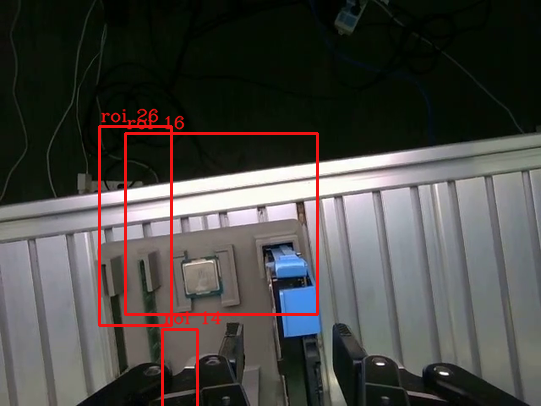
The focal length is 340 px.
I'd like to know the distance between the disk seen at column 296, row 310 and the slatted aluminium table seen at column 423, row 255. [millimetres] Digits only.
217
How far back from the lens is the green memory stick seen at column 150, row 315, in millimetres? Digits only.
317
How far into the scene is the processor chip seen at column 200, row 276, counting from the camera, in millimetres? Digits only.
322
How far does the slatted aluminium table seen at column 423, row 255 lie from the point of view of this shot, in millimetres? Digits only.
346
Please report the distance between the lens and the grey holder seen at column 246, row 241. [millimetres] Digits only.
335
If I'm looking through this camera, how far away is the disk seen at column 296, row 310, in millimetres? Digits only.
184
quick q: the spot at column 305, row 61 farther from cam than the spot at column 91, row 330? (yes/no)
yes
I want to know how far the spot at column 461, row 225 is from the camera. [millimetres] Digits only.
347
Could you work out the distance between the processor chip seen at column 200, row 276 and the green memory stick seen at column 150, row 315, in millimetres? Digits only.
60
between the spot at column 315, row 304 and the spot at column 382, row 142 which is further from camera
spot at column 382, row 142
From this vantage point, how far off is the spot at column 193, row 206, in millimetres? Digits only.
344
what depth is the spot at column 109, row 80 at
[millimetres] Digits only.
1188
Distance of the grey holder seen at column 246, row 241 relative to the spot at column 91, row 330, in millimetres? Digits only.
185
